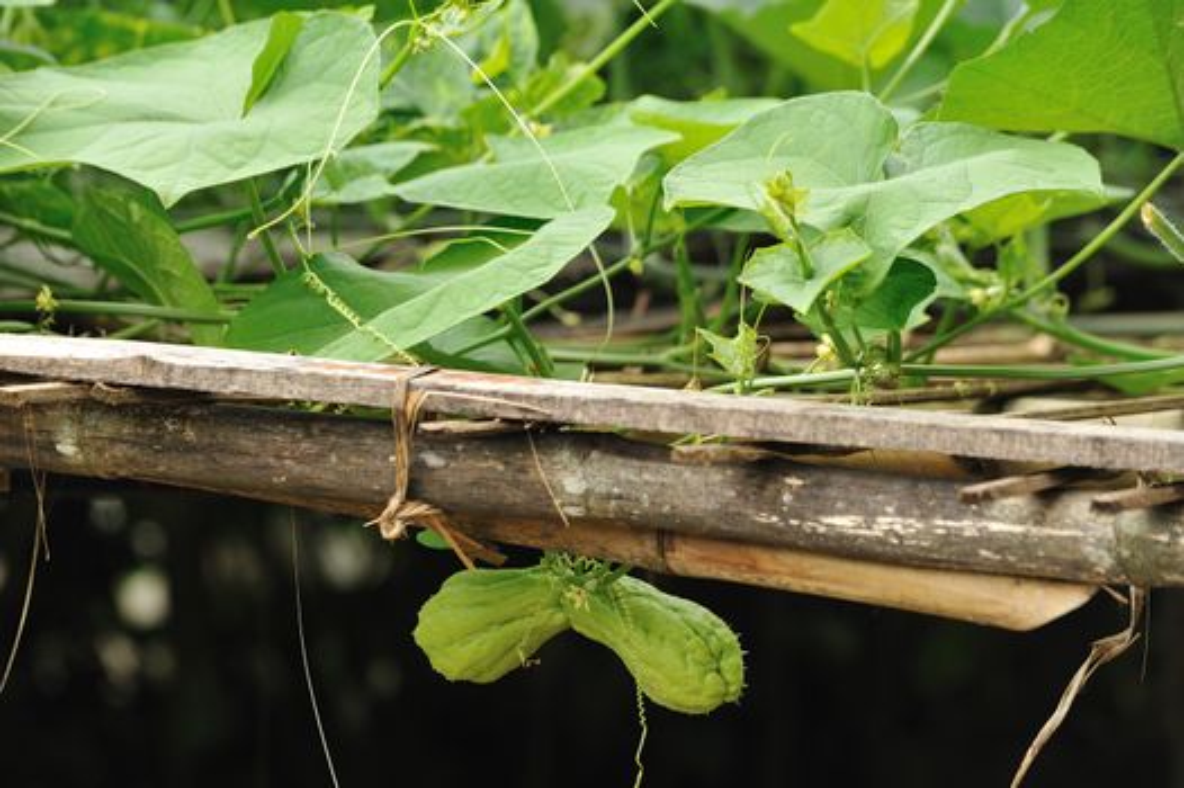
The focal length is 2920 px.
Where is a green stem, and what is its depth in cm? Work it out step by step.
Pixel: (595, 280)
Endpoints: (455, 354), (725, 208)
Apparent size = √((725 - 455)² + (354 - 208)²) = 307 px
Actual size ≈ 26.4 cm
Depth = focal length · actual size / apparent size = 2920 · 26.4 / 307 = 251.1 cm
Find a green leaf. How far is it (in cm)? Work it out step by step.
Pixel: (867, 169)
Endpoints: (674, 169), (1097, 174)
Apparent size = √((1097 - 674)² + (174 - 169)²) = 423 px
Actual size ≈ 31.3 cm
Depth = focal length · actual size / apparent size = 2920 · 31.3 / 423 = 216.1 cm
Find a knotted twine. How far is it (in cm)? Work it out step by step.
Pixel: (401, 462)
Endpoints: (395, 381), (469, 568)
Apparent size = √((469 - 395)² + (568 - 381)²) = 201 px
Actual size ≈ 14.0 cm
Depth = focal length · actual size / apparent size = 2920 · 14.0 / 201 = 203.4 cm
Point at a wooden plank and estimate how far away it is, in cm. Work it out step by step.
Pixel: (815, 575)
Endpoints: (473, 525), (1086, 602)
Apparent size = √((1086 - 473)² + (602 - 525)²) = 618 px
Actual size ≈ 42.0 cm
Depth = focal length · actual size / apparent size = 2920 · 42.0 / 618 = 198.4 cm
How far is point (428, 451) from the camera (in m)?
2.042
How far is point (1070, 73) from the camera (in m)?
2.260
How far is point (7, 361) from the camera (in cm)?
207.7
